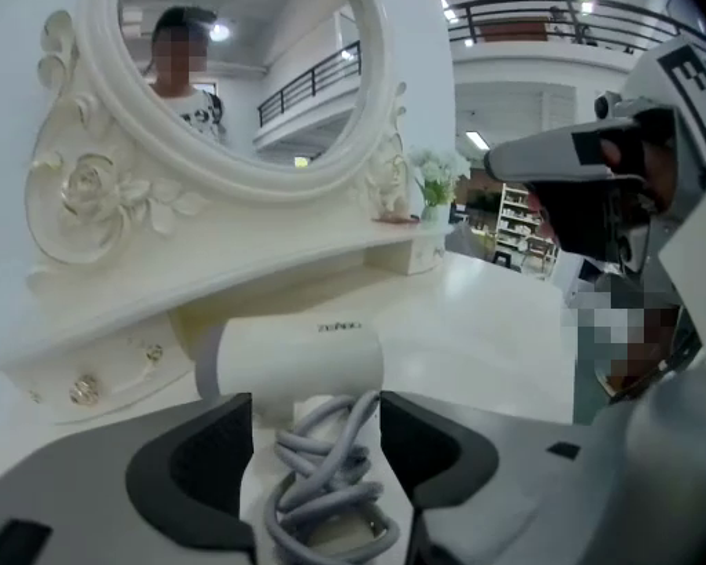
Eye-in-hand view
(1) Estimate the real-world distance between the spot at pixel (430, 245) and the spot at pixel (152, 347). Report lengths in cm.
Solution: 46.7
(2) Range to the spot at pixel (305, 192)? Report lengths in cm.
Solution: 29.9
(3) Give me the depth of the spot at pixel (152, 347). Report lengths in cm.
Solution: 12.4
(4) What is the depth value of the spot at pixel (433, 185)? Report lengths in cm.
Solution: 51.2
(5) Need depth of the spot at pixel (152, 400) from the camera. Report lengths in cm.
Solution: 12.0
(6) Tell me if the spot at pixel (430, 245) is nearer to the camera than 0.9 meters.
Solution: yes
